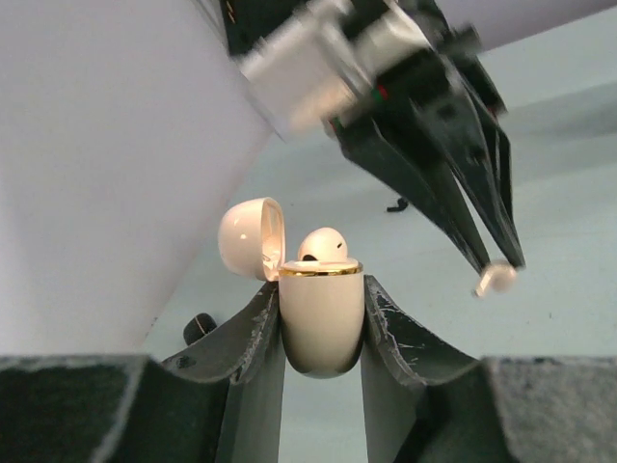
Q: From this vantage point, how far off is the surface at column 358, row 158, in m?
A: Close to 0.200 m.
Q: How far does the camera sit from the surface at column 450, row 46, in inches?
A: Close to 6.9 in.
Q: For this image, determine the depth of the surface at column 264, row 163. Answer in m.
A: Maybe 0.856 m.
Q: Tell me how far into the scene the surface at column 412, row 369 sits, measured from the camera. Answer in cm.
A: 6.9 cm.
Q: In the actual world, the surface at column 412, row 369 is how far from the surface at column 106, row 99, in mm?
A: ~723 mm
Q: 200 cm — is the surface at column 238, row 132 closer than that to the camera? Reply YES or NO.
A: YES
